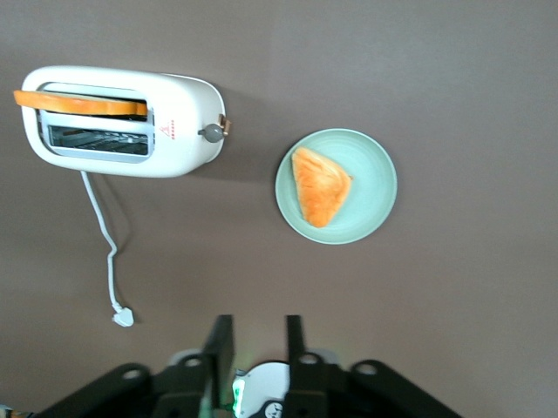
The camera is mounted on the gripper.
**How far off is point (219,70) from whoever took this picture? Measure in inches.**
Approximately 21 in

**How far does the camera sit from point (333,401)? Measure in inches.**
Approximately 3 in

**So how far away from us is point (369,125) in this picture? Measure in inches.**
Approximately 22 in

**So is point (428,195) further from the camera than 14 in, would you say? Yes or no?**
Yes

